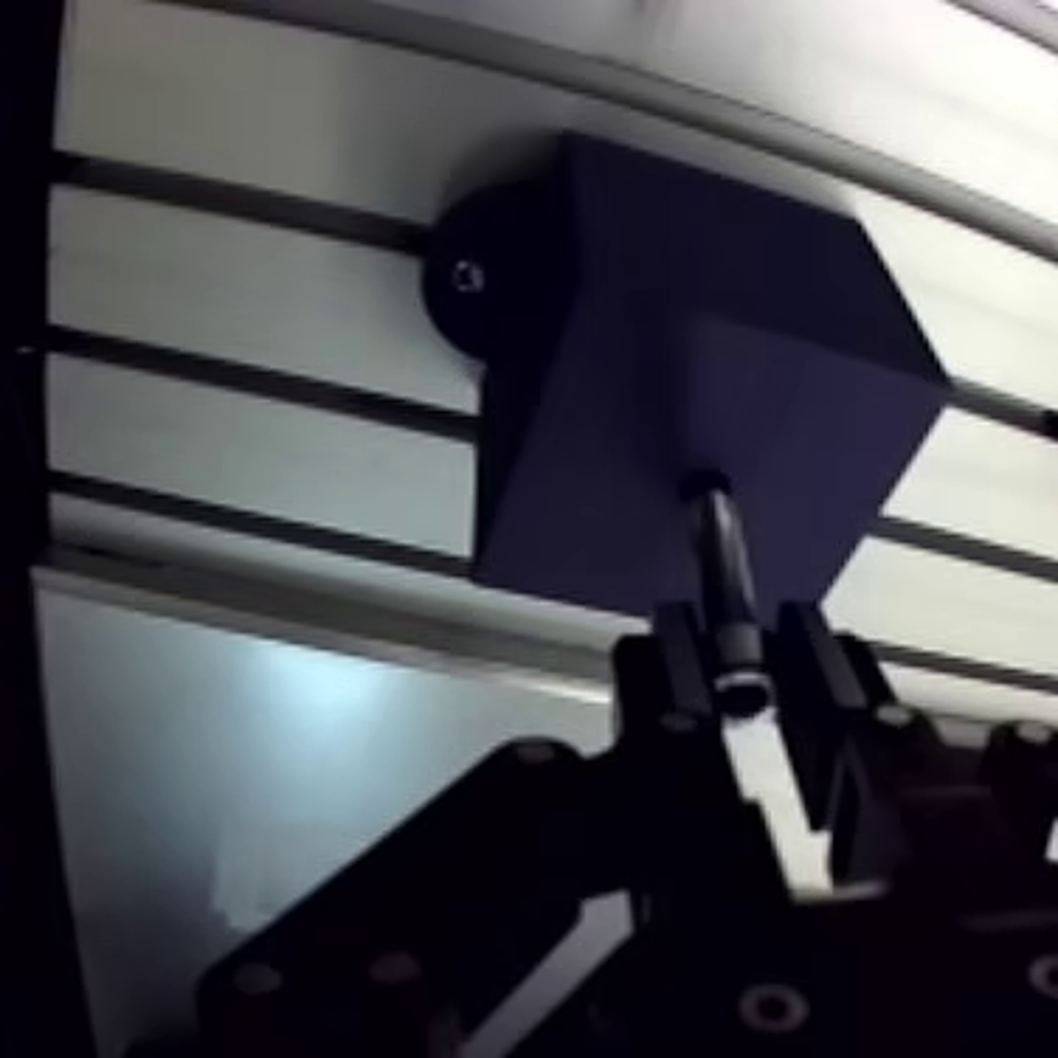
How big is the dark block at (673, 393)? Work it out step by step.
True size ~ 9.7 cm
Edges: (630, 611), (717, 175)
Size in pixels = sqrt((717 - 630)**2 + (611 - 175)**2) = 445 px
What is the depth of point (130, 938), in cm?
46.4
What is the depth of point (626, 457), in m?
0.201
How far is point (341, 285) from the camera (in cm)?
25.4
